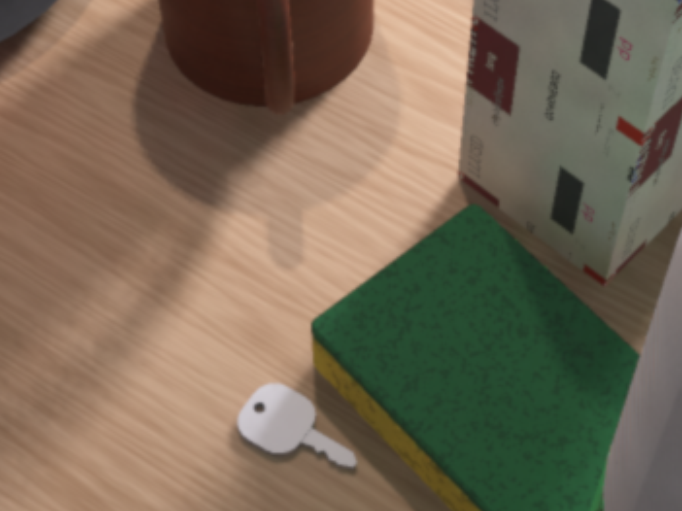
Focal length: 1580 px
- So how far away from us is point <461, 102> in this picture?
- 577 millimeters.
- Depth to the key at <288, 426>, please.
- 505 millimeters.
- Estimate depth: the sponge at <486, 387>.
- 485 millimeters.
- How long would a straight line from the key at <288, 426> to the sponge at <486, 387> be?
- 66 millimeters.
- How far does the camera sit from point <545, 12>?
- 457 millimeters.
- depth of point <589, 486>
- 467 millimeters.
